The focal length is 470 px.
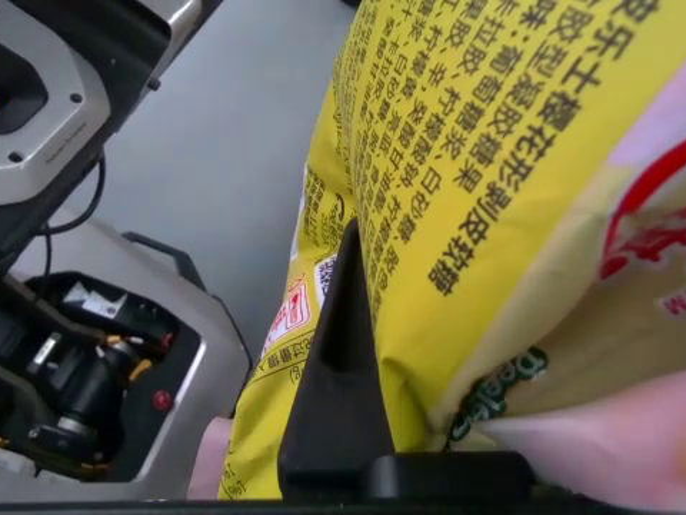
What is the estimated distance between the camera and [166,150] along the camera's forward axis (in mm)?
1243

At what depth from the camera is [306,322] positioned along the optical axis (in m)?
0.106

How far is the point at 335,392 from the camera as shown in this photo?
0.074 m

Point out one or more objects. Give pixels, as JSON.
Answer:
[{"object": "snack pouch", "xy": [526, 170]}]

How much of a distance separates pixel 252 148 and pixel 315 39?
22.96 inches

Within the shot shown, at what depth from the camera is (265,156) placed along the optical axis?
134.5 cm

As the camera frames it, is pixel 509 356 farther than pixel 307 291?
No

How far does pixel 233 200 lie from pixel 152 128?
30.0 centimetres

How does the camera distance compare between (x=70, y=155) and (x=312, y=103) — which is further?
(x=312, y=103)

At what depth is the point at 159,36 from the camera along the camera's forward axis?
1.071ft

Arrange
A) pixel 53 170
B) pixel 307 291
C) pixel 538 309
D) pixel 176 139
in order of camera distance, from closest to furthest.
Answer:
pixel 538 309
pixel 307 291
pixel 53 170
pixel 176 139

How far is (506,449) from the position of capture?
6.5cm

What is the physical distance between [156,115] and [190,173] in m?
0.207

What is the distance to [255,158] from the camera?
1331mm

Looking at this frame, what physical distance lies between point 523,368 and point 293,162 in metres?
1.350

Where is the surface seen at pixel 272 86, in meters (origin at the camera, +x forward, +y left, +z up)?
(1.478, 0.220, 0.543)

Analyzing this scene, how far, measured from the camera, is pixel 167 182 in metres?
1.197

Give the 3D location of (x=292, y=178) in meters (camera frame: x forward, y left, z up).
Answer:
(1.340, 0.141, 0.228)
